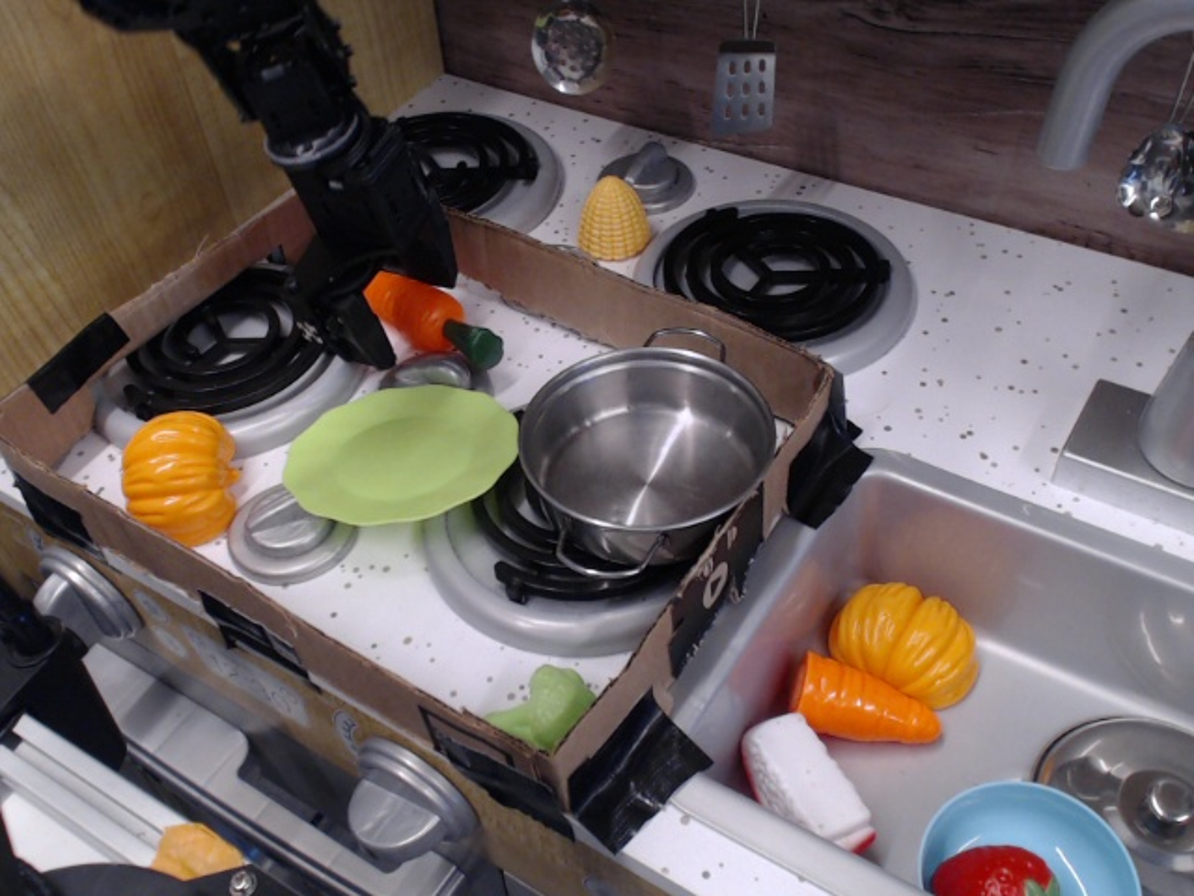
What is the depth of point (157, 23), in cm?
37.9
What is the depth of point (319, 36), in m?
0.42
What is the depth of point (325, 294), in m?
0.48
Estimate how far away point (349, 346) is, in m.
0.53
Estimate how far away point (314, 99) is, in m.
0.44
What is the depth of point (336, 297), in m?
0.49
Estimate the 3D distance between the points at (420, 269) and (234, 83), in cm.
13.7
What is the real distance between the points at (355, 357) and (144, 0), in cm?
20.4
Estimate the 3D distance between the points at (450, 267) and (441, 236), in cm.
1.9
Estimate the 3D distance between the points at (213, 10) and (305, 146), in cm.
7.7
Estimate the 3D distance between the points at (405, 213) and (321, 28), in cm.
7.9
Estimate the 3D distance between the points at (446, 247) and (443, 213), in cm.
1.7
